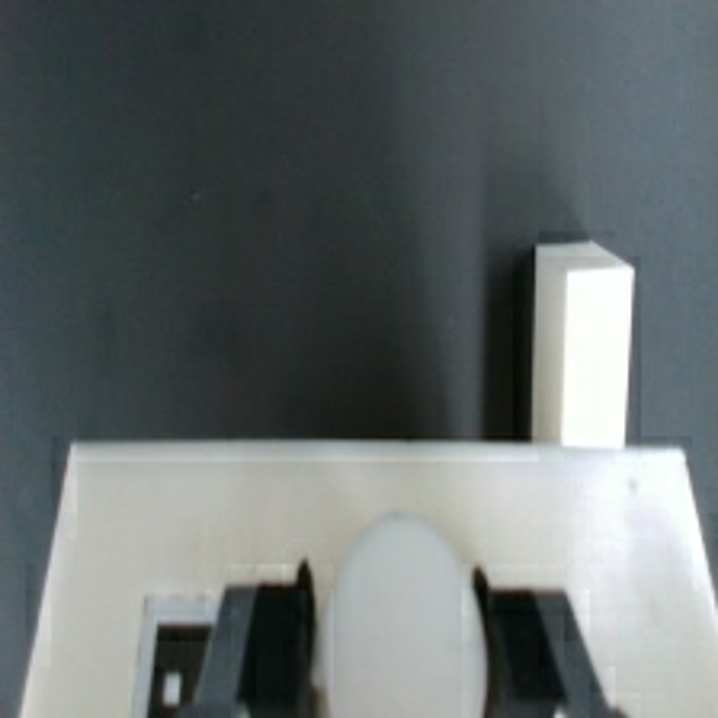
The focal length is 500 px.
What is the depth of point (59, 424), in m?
0.20
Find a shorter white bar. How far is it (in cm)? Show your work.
Location: (584, 293)
Edges: (537, 342), (629, 345)
Size in pixels = √((629 - 537)² + (345 - 342)²) = 92 px
Actual size ≈ 3.0 cm
Depth = focal length · actual size / size in pixels = 500 · 3.0 / 92 = 16.3 cm
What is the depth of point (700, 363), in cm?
19.2
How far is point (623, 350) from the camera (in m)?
0.16
